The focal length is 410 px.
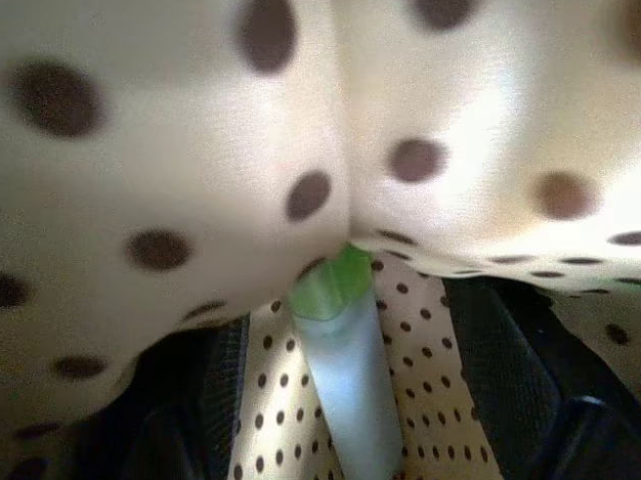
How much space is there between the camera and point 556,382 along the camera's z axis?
5.8 centimetres

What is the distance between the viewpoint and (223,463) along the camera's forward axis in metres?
0.071

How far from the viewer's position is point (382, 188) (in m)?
0.054

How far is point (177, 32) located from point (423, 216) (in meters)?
0.037

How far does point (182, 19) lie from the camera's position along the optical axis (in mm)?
36

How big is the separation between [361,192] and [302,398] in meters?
0.098

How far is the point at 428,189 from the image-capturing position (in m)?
0.052

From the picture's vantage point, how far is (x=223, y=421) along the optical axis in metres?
0.069

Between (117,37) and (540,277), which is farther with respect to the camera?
(540,277)

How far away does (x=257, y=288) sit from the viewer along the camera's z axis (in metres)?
0.061

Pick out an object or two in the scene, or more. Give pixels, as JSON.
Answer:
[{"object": "green marker", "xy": [345, 374]}]

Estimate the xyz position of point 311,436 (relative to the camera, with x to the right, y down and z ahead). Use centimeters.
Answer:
(-0.3, 6.7, 13.7)

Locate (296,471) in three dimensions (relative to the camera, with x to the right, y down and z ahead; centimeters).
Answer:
(-0.8, 7.6, 13.1)

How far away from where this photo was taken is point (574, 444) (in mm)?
58

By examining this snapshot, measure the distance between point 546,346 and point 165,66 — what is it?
6.4 centimetres

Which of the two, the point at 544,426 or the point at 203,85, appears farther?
the point at 544,426

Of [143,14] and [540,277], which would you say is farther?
[540,277]
